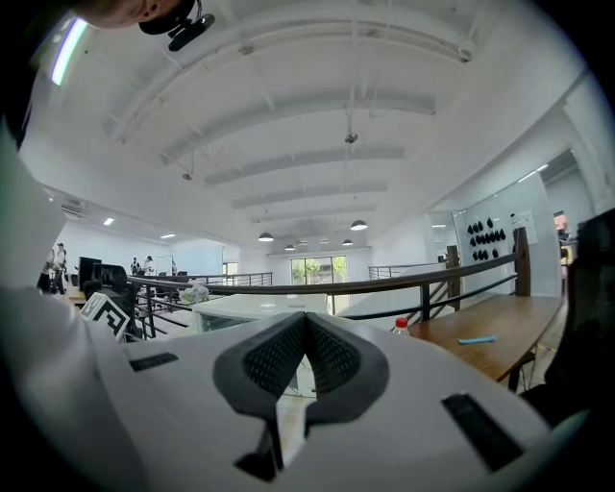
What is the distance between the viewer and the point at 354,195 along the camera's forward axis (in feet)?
14.823

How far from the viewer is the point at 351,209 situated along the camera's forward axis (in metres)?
5.286

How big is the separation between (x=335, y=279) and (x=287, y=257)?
2532 mm

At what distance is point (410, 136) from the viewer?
90.09 inches

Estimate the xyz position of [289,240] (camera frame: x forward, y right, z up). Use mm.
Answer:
(7056, -1024, 58)

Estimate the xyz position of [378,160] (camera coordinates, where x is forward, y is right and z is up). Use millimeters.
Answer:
(3110, 1655, 1987)

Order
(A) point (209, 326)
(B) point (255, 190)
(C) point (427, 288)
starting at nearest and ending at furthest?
(A) point (209, 326)
(C) point (427, 288)
(B) point (255, 190)

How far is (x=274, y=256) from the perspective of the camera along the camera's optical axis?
6967 mm

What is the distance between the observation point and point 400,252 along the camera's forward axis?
435.2 centimetres

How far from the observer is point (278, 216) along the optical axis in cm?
552.2

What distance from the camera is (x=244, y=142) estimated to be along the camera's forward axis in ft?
8.051

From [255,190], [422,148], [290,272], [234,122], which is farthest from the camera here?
[290,272]

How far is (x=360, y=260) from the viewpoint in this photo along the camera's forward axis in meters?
6.735

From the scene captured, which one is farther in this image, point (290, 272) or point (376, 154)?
point (290, 272)

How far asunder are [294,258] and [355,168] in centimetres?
488.0

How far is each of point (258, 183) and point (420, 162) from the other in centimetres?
415.7

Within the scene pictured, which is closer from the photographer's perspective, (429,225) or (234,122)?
(234,122)

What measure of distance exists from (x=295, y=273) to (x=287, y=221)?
8.306ft

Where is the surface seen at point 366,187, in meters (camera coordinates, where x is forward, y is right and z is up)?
(4.187, 1.733, 1.675)

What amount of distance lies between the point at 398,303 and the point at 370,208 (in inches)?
160.60

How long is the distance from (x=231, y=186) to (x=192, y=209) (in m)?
1.278

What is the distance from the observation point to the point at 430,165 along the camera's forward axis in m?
2.331

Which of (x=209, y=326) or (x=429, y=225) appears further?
(x=429, y=225)
